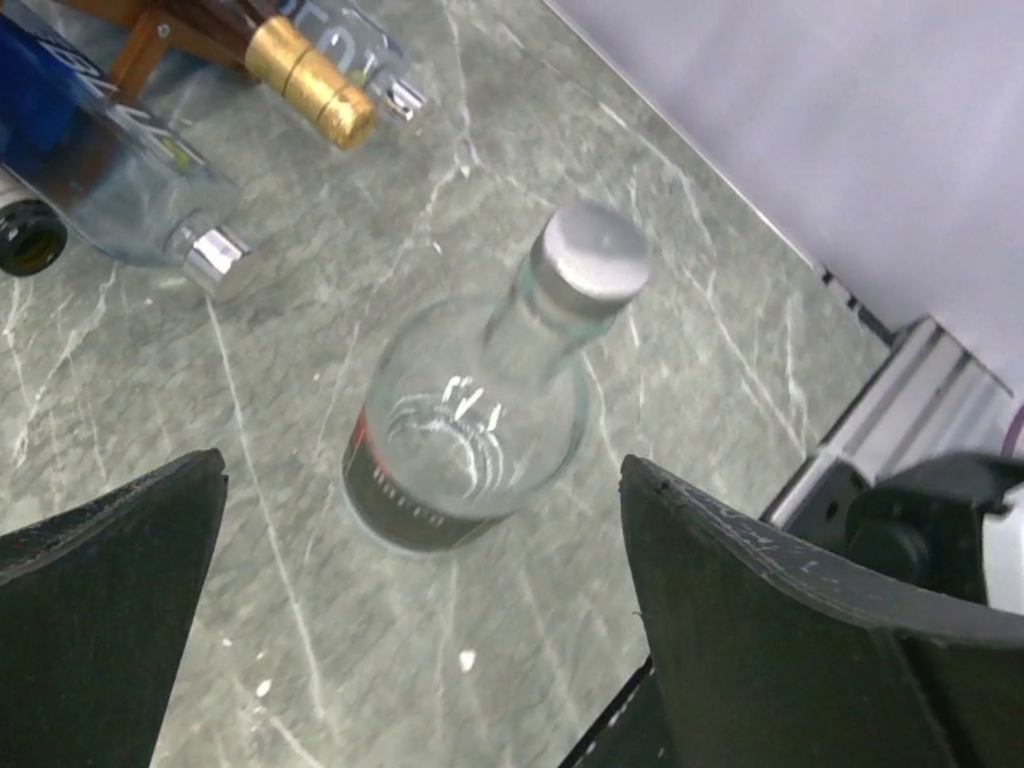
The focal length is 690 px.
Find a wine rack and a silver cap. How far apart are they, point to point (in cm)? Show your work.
Wine rack: at (164, 32), depth ≈ 38.0 cm
Silver cap: at (592, 248), depth ≈ 19.0 cm
Offset across the image ≈ 25.4 cm
Depth offset = 38.0 - 19.0 = 19.0 cm
Straight-line distance = sqrt(offset across the image^2 + depth offset^2) = sqrt(25.4^2 + 19.0^2) = 31.7 cm
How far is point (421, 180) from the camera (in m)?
0.49
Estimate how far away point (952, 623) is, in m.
0.06
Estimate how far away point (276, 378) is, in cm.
40.7
